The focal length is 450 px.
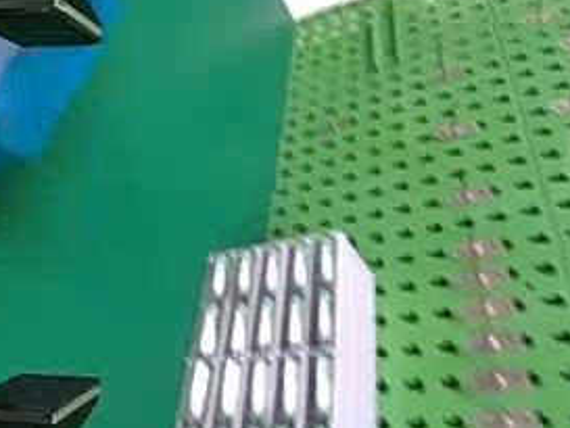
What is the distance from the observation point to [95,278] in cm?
51.9

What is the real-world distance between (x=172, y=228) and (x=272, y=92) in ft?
1.68

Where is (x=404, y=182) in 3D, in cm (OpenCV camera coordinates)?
(21.7, -5.7, 80.8)

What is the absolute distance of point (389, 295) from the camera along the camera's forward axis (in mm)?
705

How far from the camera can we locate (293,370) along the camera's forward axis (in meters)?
0.55

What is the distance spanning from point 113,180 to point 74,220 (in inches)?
3.19

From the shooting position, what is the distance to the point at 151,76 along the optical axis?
26.24 inches

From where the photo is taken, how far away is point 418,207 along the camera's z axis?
76.5 centimetres

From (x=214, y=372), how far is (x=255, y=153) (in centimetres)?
46.1

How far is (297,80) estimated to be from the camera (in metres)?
1.13

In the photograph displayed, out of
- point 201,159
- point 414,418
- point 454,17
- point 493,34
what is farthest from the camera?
point 454,17

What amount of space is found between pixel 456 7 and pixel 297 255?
0.75 m

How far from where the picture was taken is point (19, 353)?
42.9 centimetres

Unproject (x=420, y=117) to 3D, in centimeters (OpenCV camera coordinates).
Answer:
(27.0, -19.1, 87.5)

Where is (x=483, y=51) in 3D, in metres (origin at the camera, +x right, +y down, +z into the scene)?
(0.407, -0.335, 0.891)

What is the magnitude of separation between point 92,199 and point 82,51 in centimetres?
16.8

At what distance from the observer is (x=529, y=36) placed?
0.85m

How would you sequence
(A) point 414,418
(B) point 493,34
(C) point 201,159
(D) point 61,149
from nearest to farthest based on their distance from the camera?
1. (D) point 61,149
2. (A) point 414,418
3. (C) point 201,159
4. (B) point 493,34

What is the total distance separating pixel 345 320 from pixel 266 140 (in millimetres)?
499

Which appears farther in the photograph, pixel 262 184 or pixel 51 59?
pixel 262 184

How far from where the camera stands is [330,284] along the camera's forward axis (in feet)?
1.89

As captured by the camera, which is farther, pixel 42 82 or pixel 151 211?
pixel 151 211

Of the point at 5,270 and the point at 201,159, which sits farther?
the point at 201,159
